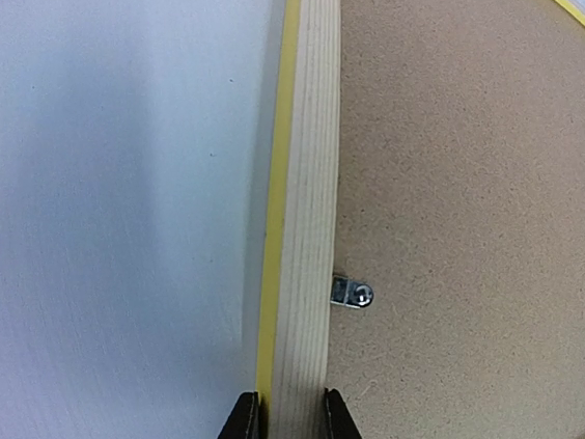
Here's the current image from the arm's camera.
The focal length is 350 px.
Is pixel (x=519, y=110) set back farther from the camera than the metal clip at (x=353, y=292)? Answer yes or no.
yes

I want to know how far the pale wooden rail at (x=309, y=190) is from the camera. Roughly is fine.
9 centimeters

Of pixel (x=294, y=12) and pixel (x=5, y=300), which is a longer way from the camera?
pixel (x=294, y=12)

